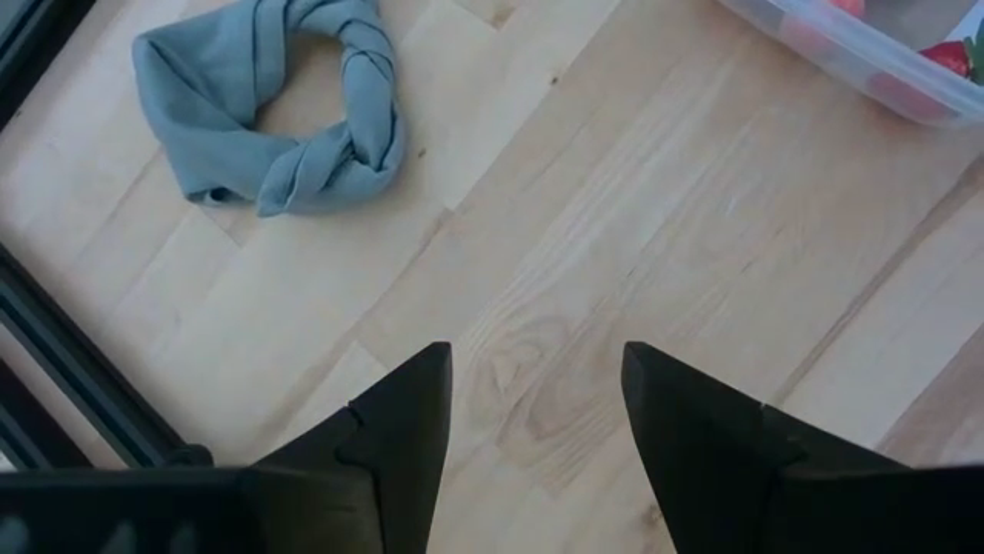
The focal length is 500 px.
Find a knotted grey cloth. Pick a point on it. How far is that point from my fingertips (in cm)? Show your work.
Where the fingertips would meet: pixel (542, 369), depth ~ 11.0 cm
Knotted grey cloth: pixel (209, 60), depth ~ 28.6 cm
Forward = object depth - fingertip depth = 28.6 - 11.0 = 17.6 cm
Right of the fingertips ~ -17.6 cm
Down from the fingertips ~ -14.7 cm
Total distance = sqrt(forward**2 + right**2 + down**2) = sqrt(17.6**2 + (-17.6)**2 + (-14.7)**2) = 28.9 cm
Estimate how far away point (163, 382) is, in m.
0.306
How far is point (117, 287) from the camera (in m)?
0.318
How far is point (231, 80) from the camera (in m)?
0.287
